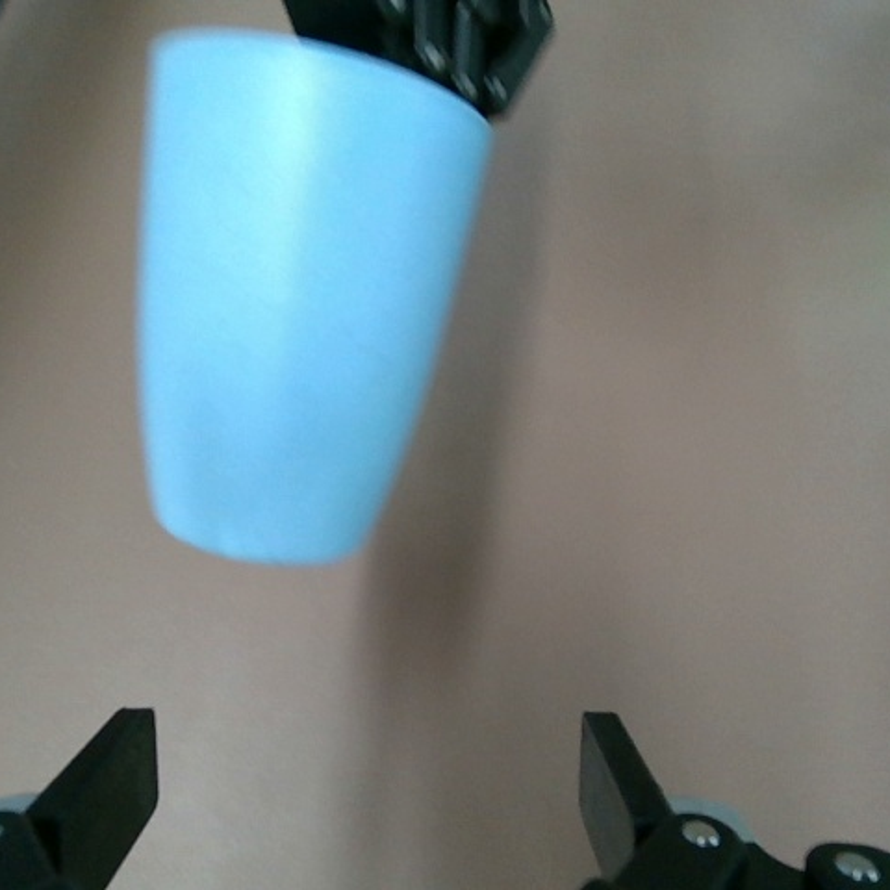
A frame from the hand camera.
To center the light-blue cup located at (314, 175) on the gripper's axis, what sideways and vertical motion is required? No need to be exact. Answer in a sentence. The in-plane displacement from the gripper axis to the light-blue cup located at (314, 175) amounts to 1 centimetre to the left and 12 centimetres up.
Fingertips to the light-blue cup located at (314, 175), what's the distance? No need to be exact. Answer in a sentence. The light-blue cup located at (314, 175) lies roughly 12 centimetres from the fingertips.
